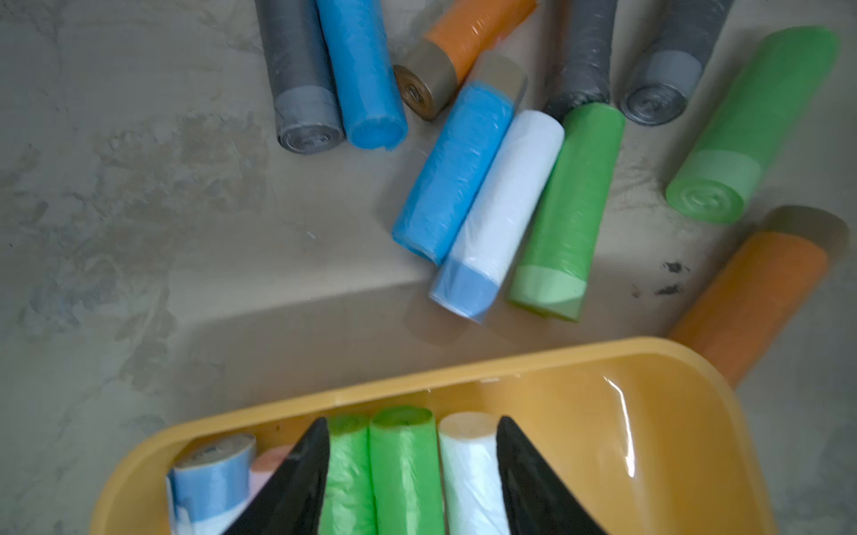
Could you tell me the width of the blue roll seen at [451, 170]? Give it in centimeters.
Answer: 4.2 centimeters
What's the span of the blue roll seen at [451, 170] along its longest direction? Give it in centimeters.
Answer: 14.9 centimeters
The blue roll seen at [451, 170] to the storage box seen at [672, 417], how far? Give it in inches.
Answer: 8.6 inches
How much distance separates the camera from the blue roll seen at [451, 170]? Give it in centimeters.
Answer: 21.0 centimeters
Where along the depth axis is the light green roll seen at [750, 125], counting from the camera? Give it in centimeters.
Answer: 21.6 centimeters
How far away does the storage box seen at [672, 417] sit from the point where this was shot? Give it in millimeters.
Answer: 202 millimeters
